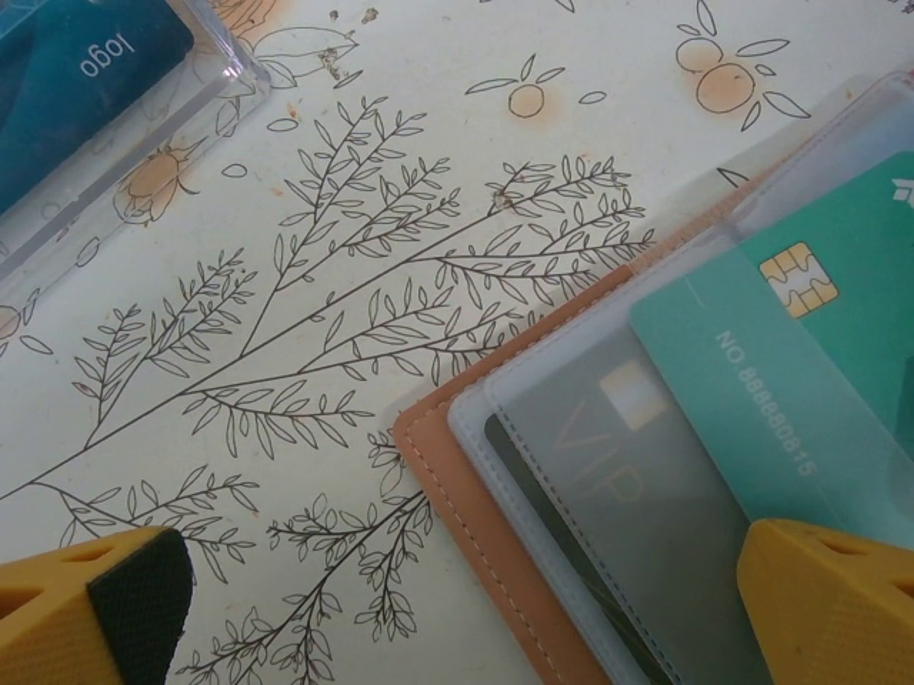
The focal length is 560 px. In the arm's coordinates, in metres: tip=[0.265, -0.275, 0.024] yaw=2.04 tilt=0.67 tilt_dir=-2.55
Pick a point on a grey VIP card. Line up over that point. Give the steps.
Grey VIP card: pixel (614, 471)
Going straight down, the gripper lands at: (469, 541)
Gap right in the image ~ 0.026 m
Gap up in the image ~ 0.012 m
Image right, in the arm's axes = (cos(yaw), sin(yaw)) = (cos(2.04), sin(2.04)) = (-0.452, 0.892)
Image up, in the arm's axes = (-sin(yaw), cos(yaw)) = (-0.892, -0.452)
Move = gap right * image right + gap up * image up = 0.026 * (-0.452, 0.892) + 0.012 * (-0.892, -0.452) = (-0.022, 0.018) m
New position = tip + move = (0.265, -0.275) + (-0.022, 0.018) = (0.243, -0.257) m
Distance to move = sqrt((-0.022)**2 + 0.018**2) = 0.028 m
Lined up before the move (within 0.02 m)? 0.028 >= 0.02, so no
